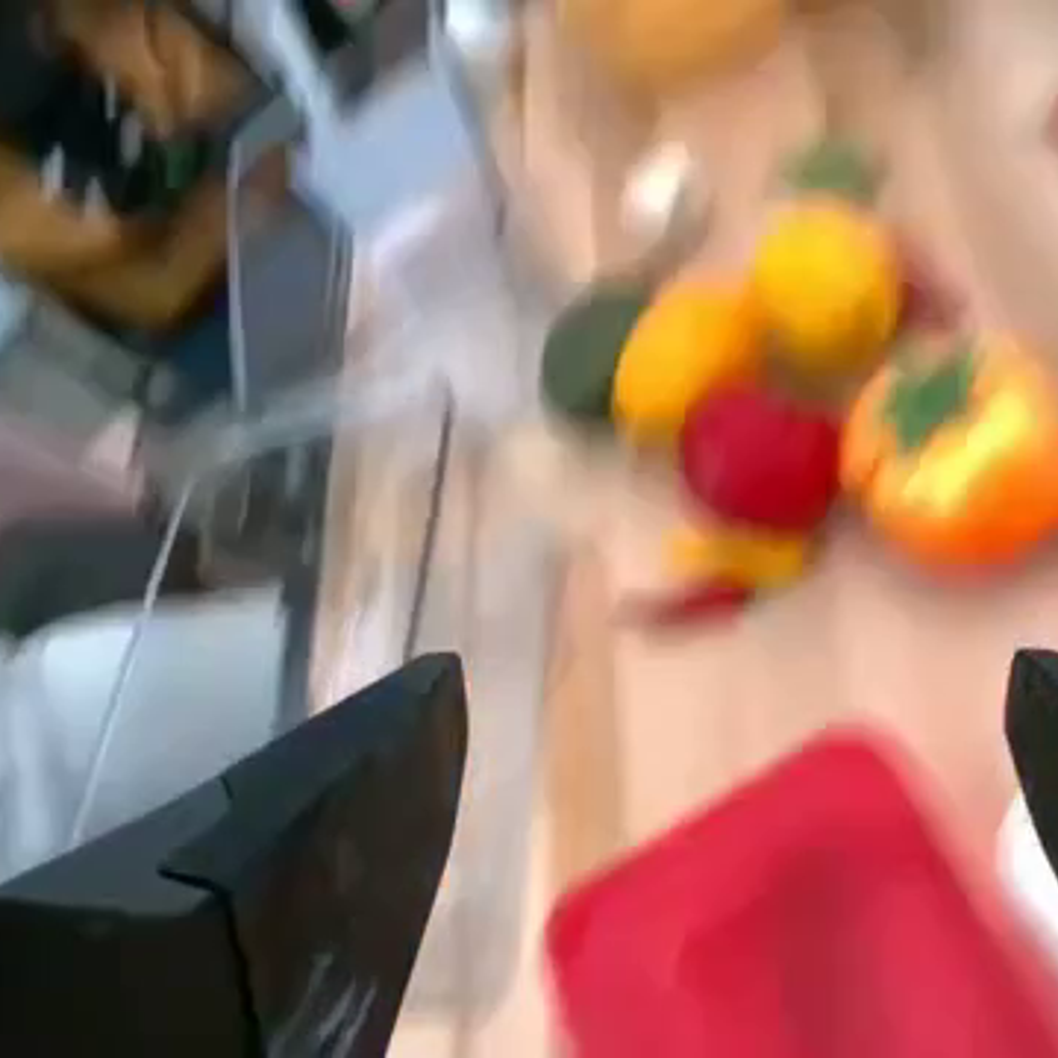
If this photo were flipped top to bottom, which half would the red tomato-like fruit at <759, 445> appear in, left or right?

right

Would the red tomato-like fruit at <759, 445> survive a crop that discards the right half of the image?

no

